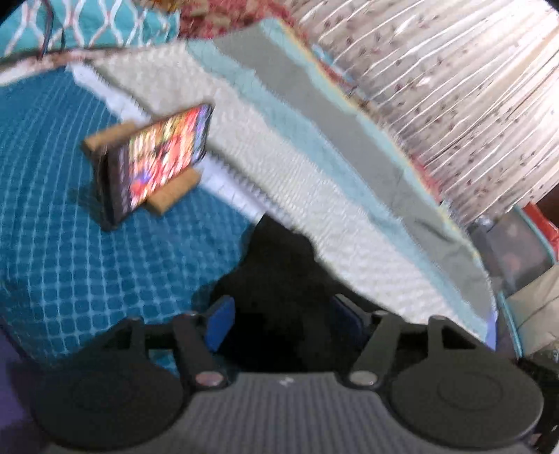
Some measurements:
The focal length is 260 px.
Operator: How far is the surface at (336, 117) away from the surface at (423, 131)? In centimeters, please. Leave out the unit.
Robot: 86.0
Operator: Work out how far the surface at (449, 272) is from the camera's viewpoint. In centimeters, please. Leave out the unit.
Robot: 72.5
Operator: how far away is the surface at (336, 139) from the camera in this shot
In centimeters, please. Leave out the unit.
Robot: 62.2
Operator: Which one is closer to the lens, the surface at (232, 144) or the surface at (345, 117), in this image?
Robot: surface at (232, 144)
